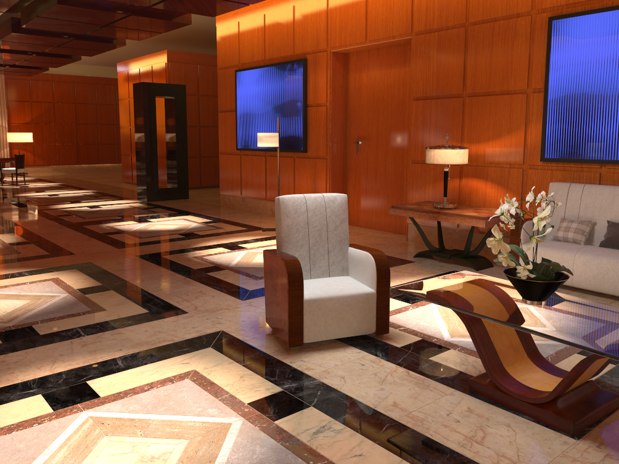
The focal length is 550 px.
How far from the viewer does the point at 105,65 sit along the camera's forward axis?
2134cm

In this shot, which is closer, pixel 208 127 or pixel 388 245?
pixel 388 245

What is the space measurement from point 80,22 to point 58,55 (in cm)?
476

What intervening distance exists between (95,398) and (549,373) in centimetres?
246

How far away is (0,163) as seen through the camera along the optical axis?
1507cm

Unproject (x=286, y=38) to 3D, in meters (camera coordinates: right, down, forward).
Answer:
(-0.37, -3.13, 8.71)

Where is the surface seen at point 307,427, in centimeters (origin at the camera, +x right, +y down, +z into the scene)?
(-1, 94, 266)

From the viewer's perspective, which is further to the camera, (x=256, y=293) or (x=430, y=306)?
(x=256, y=293)

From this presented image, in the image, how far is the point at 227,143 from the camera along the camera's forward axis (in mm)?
10416

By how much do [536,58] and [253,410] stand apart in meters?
4.72

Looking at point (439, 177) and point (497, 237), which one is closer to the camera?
point (497, 237)

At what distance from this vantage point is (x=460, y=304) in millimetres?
2943

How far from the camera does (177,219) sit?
9215 millimetres

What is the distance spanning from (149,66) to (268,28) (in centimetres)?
629

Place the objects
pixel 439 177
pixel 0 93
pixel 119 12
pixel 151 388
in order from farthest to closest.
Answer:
1. pixel 0 93
2. pixel 119 12
3. pixel 439 177
4. pixel 151 388

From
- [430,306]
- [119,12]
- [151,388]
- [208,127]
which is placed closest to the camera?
[151,388]

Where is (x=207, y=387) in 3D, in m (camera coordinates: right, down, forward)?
(-0.57, 0.86, 3.06)

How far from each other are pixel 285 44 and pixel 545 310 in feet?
23.0

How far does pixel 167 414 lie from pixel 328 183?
590 cm

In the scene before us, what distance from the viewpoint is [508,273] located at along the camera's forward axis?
3068mm

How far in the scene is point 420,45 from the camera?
22.1 feet

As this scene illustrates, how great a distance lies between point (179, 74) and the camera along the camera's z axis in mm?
13677

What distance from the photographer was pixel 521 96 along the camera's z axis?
228 inches
